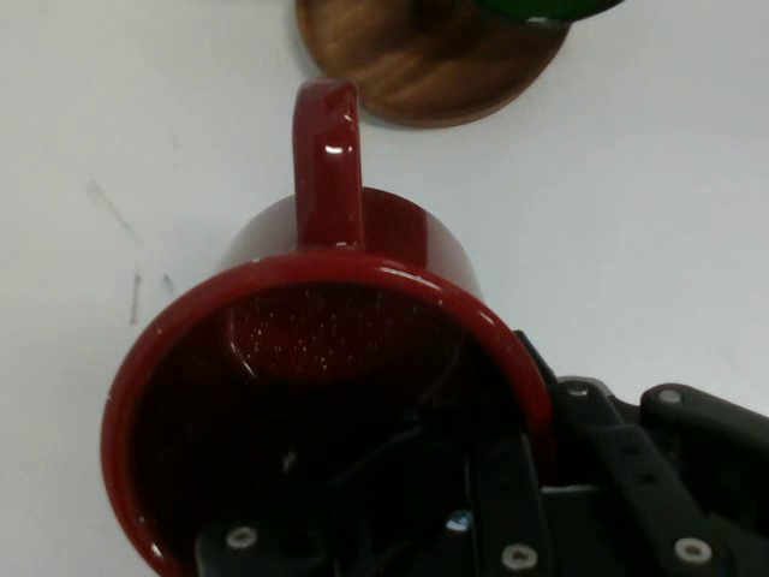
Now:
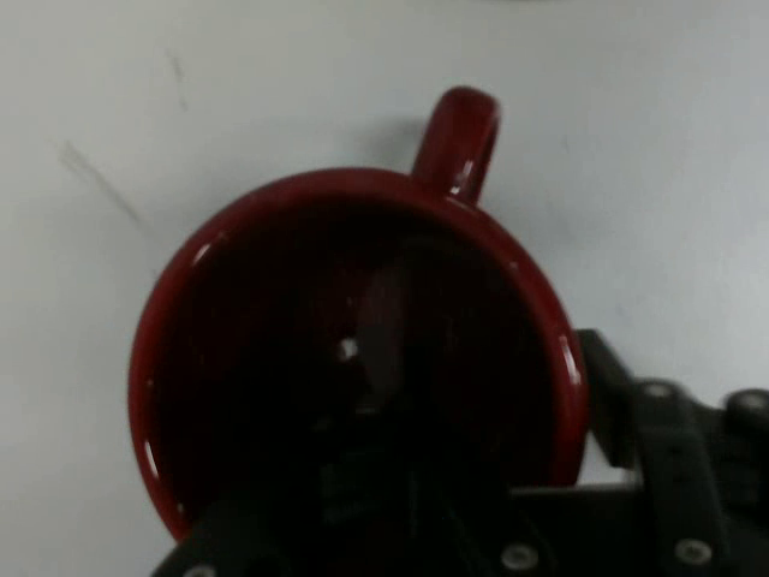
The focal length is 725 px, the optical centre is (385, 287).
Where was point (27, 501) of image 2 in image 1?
[16, 419]
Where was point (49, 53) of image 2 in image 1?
[97, 125]
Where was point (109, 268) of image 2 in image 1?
[110, 262]
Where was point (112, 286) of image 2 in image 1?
[109, 274]
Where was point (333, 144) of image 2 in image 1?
[269, 201]
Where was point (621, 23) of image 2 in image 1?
[445, 154]
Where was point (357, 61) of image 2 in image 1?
[291, 156]
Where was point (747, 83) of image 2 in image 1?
[513, 196]
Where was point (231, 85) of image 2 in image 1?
[210, 159]
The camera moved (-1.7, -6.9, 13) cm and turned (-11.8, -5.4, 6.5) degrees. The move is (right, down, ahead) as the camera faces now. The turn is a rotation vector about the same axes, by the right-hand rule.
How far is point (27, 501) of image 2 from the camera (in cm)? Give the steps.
In image 1: (16, 419)
Lens distortion: small
With the camera's turn undone = (16, 419) rotated by (11.8, 5.4, -6.5) degrees = (113, 301)
Parallax in y = 301 - 501 = -200 px
Pixels from centre = 301 - 287 = 14 px
Depth = (focal length * move down - pixels from centre * move ahead) / parallax = (725 * (-6.9) - 14 * 13) / (-200) = (-5002.5 - 182) / (-200) = -5184.5 / (-200) = 25.9 cm
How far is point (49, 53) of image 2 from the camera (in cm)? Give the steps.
In image 1: (97, 125)
Lens distortion: small
With the camera's turn undone = (97, 125) rotated by (11.8, 5.4, -6.5) degrees = (132, -1)
Parallax in x = 132 - 49 = 83 px
Pixels from centre = 132 - 385 = -253 px
Depth = (focal length * move right - pixels from centre * move ahead) / parallax = (725 * (-1.7) - (-253) * 13) / 83 = (-1232.5 - (-3289)) / 83 = 2056.5 / 83 = 24.8 cm
